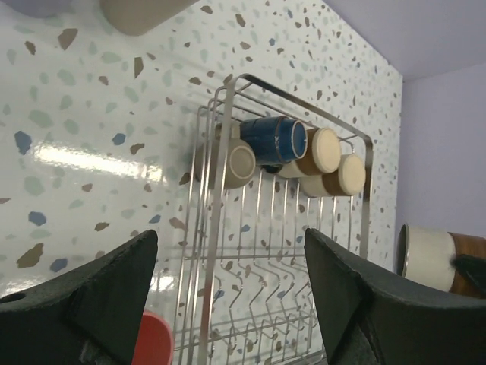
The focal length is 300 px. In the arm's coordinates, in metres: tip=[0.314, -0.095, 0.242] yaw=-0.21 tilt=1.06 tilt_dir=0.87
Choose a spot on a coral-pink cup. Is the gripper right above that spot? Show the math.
Coral-pink cup: pixel (154, 347)
Going straight down, the gripper lands at: (102, 213)
Gap right in the picture ≈ 0.025 m
Gap up in the picture ≈ -0.121 m
Picture right, in the arm's axes = (cos(yaw), sin(yaw)) = (cos(-0.21), sin(-0.21)) = (0.978, -0.208)
Picture up, in the arm's axes = (-sin(yaw), cos(yaw)) = (0.208, 0.978)
Move = gap right · picture right + gap up · picture up = 0.025 · (0.978, -0.208) + (-0.121) · (0.208, 0.978) = (-0.001, -0.124) m
New position = tip + move = (0.314, -0.095) + (-0.001, -0.124) = (0.313, -0.219) m
Distance to move = √((-0.001)² + (-0.124)²) = 0.124 m
Lined up (within 0.02 m)? 0.124 ≥ 0.02, so no
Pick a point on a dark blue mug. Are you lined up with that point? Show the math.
Dark blue mug: pixel (277, 138)
Going straight down, the gripper lands at: (102, 213)
Gap right in the picture ≈ 0.175 m
Gap up in the picture ≈ 0.090 m
Picture right, in the arm's axes = (cos(yaw), sin(yaw)) = (cos(-0.21), sin(-0.21)) = (0.978, -0.208)
Picture up, in the arm's axes = (-sin(yaw), cos(yaw)) = (0.208, 0.978)
Move = gap right · picture right + gap up · picture up = 0.175 · (0.978, -0.208) + 0.090 · (0.208, 0.978) = (0.190, 0.052) m
New position = tip + move = (0.314, -0.095) + (0.190, 0.052) = (0.504, -0.043) m
Distance to move = √(0.190² + 0.052²) = 0.197 m
Lined up (within 0.02 m)? 0.197 ≥ 0.02, so no
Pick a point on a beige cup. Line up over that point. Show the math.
Beige cup: pixel (345, 182)
Going straight down, the gripper lands at: (102, 213)
Gap right in the picture ≈ 0.309 m
Gap up in the picture ≈ 0.041 m
Picture right, in the arm's axes = (cos(yaw), sin(yaw)) = (cos(-0.21), sin(-0.21)) = (0.978, -0.208)
Picture up, in the arm's axes = (-sin(yaw), cos(yaw)) = (0.208, 0.978)
Move = gap right · picture right + gap up · picture up = 0.309 · (0.978, -0.208) + 0.041 · (0.208, 0.978) = (0.311, -0.024) m
New position = tip + move = (0.314, -0.095) + (0.311, -0.024) = (0.625, -0.119) m
Distance to move = √(0.311² + (-0.024)²) = 0.312 m
Lined up before moving (within 0.02 m)? 0.312 ≥ 0.02, so no
